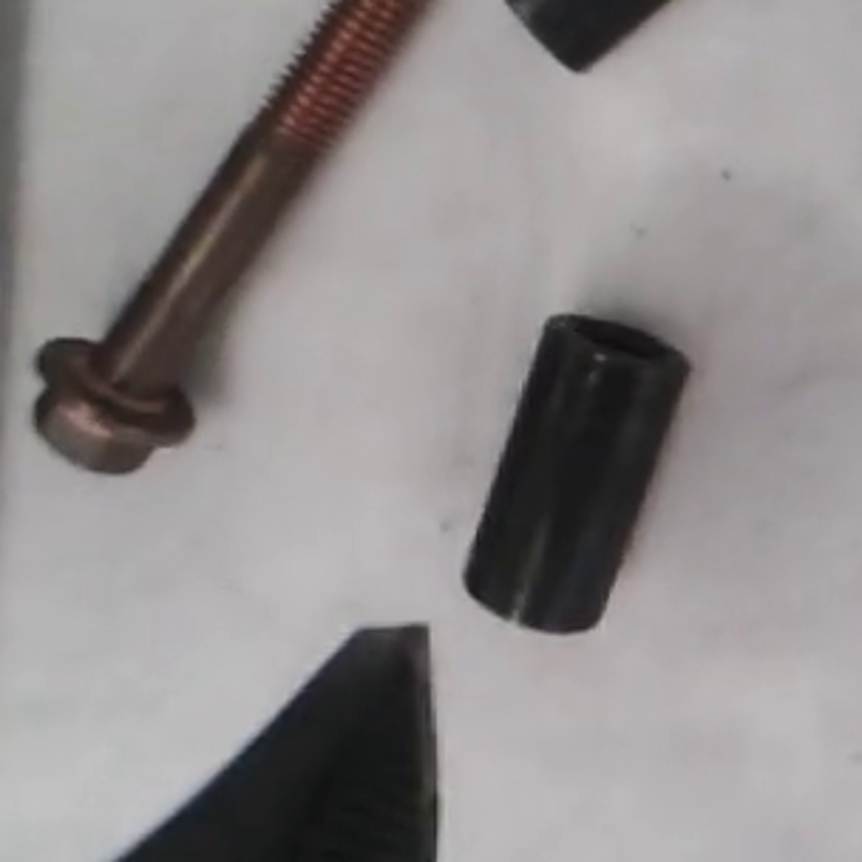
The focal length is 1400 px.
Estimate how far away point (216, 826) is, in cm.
8.4
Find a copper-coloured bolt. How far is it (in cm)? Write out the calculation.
Pixel: (112, 404)
Opposite edges: (63, 456), (425, 8)
Apparent span = √((425 − 63)² + (456 − 8)²) = 576 px
Real span ≈ 6.6 cm
Distance = focal length × real span ÷ apparent span = 1400 × 6.6 ÷ 576 = 16.0 cm
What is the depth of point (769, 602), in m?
0.166
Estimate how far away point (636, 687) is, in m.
0.171
